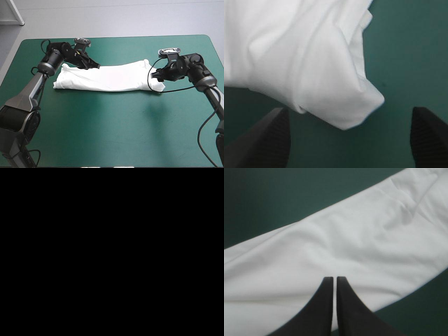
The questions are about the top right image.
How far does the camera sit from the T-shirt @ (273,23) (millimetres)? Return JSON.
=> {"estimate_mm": 243}
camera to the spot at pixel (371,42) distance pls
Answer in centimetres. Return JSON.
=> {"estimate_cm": 25.1}
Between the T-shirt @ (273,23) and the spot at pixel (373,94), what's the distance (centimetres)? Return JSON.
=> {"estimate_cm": 11.5}
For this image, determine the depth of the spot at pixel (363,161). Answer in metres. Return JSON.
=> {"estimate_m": 0.251}
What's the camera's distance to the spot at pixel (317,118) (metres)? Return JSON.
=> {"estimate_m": 0.254}
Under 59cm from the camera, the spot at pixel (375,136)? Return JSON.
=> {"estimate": true}
